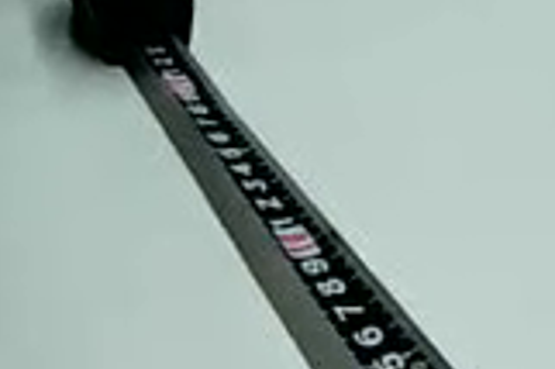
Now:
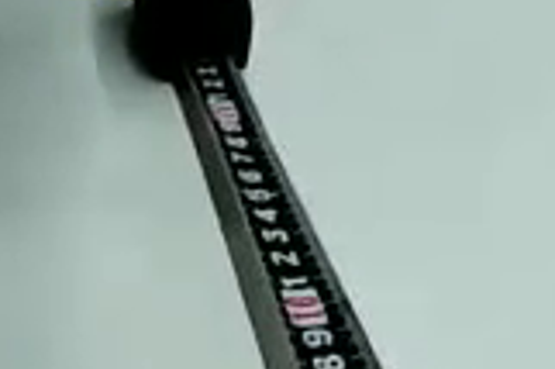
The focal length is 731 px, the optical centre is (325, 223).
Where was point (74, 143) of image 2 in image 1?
[37, 127]
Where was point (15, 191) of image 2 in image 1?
out of view
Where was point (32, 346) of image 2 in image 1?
[38, 314]
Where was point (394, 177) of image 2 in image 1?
[348, 127]
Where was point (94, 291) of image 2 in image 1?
[88, 256]
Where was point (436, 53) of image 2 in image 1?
[363, 18]
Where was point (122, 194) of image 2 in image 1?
[95, 168]
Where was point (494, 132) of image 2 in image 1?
[431, 81]
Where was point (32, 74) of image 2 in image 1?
out of view
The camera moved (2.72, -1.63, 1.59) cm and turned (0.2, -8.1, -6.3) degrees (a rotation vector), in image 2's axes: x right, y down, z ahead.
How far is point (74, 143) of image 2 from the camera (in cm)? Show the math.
In image 1: (37, 127)
Lens distortion: too large to triangulate
Depth ≈ 26.9 cm
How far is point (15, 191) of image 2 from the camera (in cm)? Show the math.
In image 1: out of view, so can't triangulate
Depth ≈ 24.9 cm
